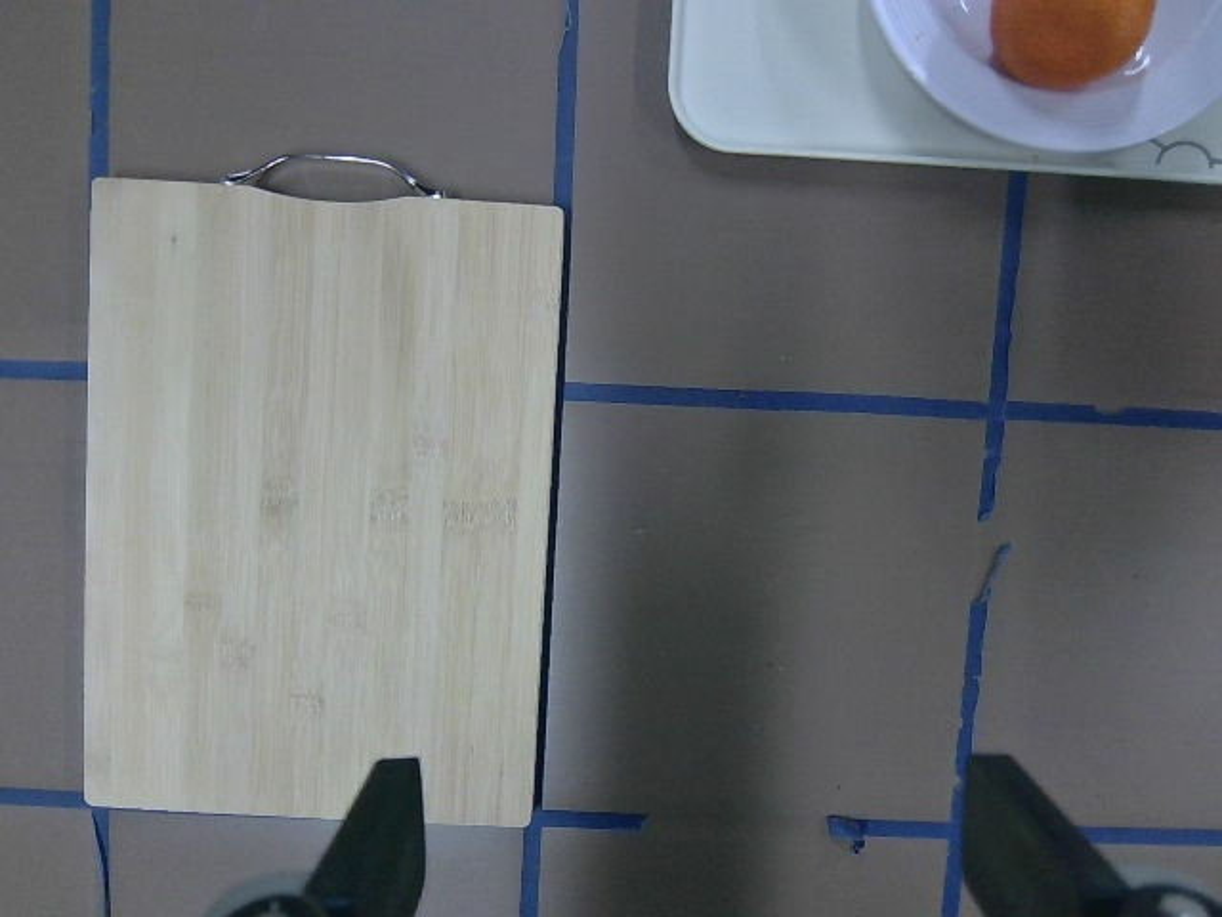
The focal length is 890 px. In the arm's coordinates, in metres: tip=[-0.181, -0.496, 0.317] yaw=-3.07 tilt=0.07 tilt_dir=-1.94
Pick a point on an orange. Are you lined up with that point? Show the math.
Orange: at (1068, 35)
Going straight down, the gripper lands at: (625, 541)
Gap right in the image ~ 0.210 m
Gap up in the image ~ 0.243 m
Image right, in the arm's axes = (cos(yaw), sin(yaw)) = (cos(-3.07), sin(-3.07)) = (-0.997, -0.072)
Image up, in the arm's axes = (-sin(yaw), cos(yaw)) = (0.072, -0.997)
Move = gap right * image right + gap up * image up = 0.210 * (-0.997, -0.072) + 0.243 * (0.072, -0.997) = (-0.192, -0.257) m
New position = tip + move = (-0.181, -0.496) + (-0.192, -0.257) = (-0.373, -0.753) m
Distance to move = sqrt((-0.192)**2 + (-0.257)**2) = 0.321 m
Lined up (within 0.02 m)? 0.321 >= 0.02, so no
